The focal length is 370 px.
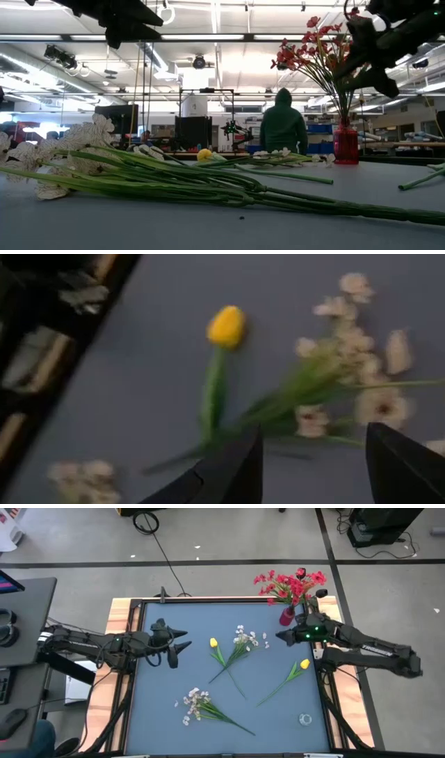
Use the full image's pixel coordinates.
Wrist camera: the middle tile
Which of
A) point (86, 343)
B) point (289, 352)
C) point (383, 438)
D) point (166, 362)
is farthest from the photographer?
point (86, 343)

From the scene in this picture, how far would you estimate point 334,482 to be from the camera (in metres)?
0.271

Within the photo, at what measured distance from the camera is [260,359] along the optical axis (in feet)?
1.238

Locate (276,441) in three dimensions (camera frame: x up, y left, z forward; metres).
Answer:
(-0.054, -0.047, 0.322)

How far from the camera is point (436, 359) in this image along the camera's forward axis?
0.245 m

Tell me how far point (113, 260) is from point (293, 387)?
0.563 meters

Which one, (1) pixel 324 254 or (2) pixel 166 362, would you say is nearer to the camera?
(1) pixel 324 254

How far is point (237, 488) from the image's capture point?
0.068m

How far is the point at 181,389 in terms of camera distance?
45.8 centimetres

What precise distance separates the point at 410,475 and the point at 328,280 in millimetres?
306

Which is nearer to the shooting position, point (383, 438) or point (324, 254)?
point (383, 438)

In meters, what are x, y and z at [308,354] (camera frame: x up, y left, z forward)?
(0.021, -0.075, 0.319)

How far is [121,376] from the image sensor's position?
58.1 centimetres

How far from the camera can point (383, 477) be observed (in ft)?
0.277

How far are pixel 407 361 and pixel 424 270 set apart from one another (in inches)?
3.34

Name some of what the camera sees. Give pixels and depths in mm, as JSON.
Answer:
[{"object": "white spray", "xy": [373, 389], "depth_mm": 260}, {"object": "yellow tulip", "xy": [226, 328], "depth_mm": 395}]

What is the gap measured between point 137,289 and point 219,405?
1.125 feet

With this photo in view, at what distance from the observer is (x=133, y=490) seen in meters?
0.459
